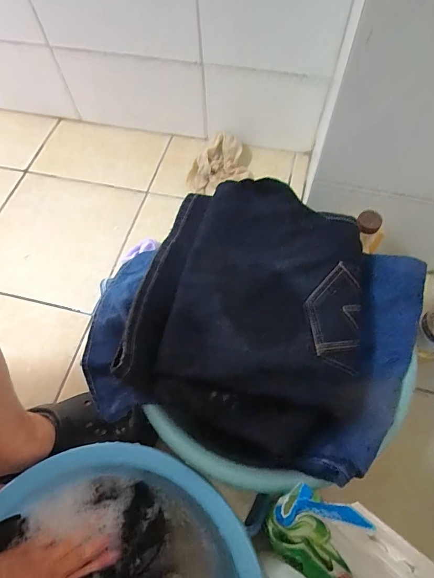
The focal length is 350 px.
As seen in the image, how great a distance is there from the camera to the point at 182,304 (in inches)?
18.37

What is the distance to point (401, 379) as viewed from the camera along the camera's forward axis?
45.0 cm

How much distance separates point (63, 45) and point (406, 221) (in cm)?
92.3

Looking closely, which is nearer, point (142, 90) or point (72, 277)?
point (72, 277)

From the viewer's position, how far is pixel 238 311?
45.4 cm

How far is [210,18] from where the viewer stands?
0.750 metres

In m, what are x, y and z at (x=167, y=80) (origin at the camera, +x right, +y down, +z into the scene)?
(-0.137, -0.584, 0.986)

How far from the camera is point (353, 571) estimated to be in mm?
334

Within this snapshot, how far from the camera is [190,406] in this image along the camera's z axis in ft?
1.442

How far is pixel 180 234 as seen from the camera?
1.762ft

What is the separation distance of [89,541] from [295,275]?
0.428 m

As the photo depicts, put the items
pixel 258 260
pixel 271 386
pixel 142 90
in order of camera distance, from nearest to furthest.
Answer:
pixel 271 386, pixel 258 260, pixel 142 90

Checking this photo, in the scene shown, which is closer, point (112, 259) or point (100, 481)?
point (100, 481)

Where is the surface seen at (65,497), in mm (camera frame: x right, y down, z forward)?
(-202, 278, 469)

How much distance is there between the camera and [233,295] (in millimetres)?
459

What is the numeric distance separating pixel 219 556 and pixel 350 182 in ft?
1.833

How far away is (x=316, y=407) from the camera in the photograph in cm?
40.9

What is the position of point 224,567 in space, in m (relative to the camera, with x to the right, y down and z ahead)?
(0.010, 0.368, 0.465)

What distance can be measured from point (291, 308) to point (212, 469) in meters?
0.219

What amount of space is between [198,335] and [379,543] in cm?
26.8

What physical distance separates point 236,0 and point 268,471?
0.903m

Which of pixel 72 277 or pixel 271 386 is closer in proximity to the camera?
pixel 271 386

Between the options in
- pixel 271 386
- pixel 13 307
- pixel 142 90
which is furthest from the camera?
pixel 142 90
